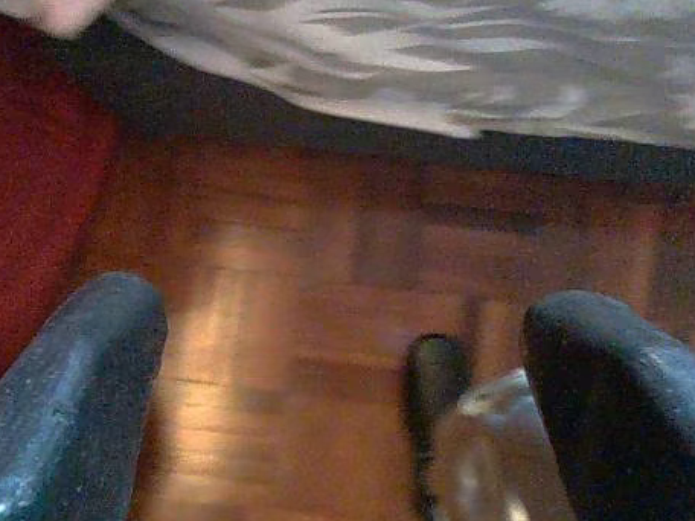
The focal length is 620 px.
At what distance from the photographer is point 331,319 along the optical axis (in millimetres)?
672

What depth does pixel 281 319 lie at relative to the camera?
0.671 metres

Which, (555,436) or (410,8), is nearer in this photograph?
(555,436)

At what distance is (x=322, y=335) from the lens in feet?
2.202

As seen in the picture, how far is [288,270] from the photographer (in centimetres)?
67.2

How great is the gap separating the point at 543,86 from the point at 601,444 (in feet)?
1.213

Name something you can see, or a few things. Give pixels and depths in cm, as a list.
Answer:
- parquet floor (269, 372): 66.9 cm

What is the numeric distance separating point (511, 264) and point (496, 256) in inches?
0.72

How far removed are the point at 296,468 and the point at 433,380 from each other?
18.0 cm

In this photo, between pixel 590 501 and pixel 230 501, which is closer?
pixel 590 501

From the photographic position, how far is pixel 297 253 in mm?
672

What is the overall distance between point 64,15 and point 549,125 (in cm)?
34.4

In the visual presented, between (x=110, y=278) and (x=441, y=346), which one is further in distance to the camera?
(x=441, y=346)

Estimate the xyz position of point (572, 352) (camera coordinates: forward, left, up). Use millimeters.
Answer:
(89, -32, -13)

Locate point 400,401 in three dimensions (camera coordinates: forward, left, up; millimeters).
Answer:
(669, -56, -153)

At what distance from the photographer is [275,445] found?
2.185 ft

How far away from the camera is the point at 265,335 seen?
0.671 meters

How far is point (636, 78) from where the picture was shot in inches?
15.39
